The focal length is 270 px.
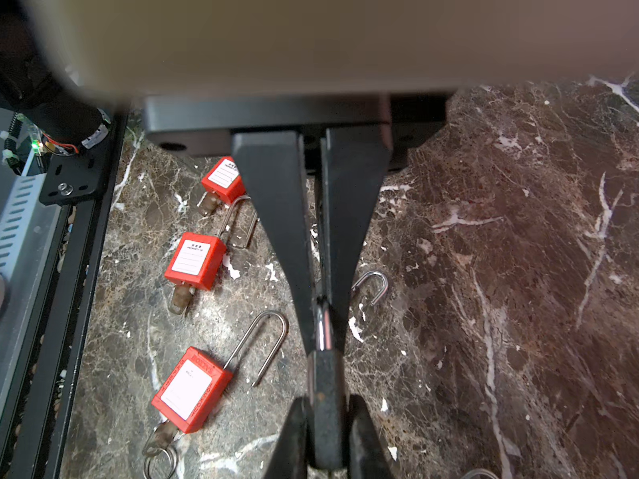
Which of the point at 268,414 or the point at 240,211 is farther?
the point at 240,211

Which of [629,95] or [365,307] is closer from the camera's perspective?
[365,307]

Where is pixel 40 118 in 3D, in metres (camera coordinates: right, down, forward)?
(-0.309, -0.126, 0.309)

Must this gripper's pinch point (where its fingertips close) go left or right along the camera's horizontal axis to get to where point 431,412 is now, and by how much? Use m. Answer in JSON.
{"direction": "right", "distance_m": 0.086}

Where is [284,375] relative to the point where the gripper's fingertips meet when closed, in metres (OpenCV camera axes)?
(-0.030, 0.054, 0.130)

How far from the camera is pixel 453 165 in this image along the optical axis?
0.30m

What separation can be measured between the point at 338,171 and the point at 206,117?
0.04 m

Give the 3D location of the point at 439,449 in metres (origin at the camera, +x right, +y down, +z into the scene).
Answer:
(0.087, 0.143, 0.192)

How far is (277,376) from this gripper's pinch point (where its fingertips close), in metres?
0.15

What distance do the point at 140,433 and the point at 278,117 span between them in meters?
0.26

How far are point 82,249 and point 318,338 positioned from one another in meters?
0.33

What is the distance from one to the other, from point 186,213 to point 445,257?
276 mm

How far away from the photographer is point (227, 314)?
9.86 inches

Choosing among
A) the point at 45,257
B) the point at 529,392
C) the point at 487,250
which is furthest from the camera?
the point at 45,257

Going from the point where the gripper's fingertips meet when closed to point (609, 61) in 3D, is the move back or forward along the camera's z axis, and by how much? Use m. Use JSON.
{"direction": "back", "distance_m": 0.058}

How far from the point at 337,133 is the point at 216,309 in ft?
0.72

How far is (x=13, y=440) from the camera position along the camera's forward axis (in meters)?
0.22

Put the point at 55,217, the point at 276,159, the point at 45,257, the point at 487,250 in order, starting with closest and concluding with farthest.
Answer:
1. the point at 276,159
2. the point at 487,250
3. the point at 45,257
4. the point at 55,217

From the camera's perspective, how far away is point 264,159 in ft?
0.26

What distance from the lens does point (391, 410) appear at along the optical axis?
8.07 inches

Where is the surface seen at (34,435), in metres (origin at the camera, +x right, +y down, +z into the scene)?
(-0.233, 0.150, 0.221)

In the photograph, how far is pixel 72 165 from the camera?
0.34m

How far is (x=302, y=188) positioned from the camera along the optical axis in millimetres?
82

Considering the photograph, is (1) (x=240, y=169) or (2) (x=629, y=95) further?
(2) (x=629, y=95)

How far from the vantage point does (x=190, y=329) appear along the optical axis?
24.8cm

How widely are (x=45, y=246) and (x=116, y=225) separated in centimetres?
7.4

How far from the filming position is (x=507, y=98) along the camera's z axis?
0.34m
